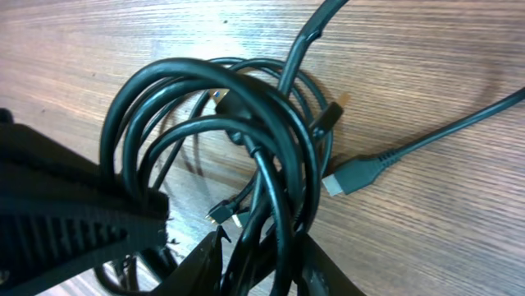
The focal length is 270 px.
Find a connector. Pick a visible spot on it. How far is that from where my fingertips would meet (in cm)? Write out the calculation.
Where the fingertips would meet: at (259, 245), depth ≈ 9.5 cm
Connector: at (356, 173), depth ≈ 17.9 cm
Forward = object depth − fingertip depth = 17.9 − 9.5 = 8.4 cm
Right of the fingertips ≈ 6.5 cm
Down from the fingertips ≈ -1.7 cm
Straight-line distance = √(forward² + right² + down²) = √(8.4² + 6.5² + (-1.7)²) = 10.8 cm
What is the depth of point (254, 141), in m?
0.098
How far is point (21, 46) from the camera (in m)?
0.375
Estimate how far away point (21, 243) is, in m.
0.101
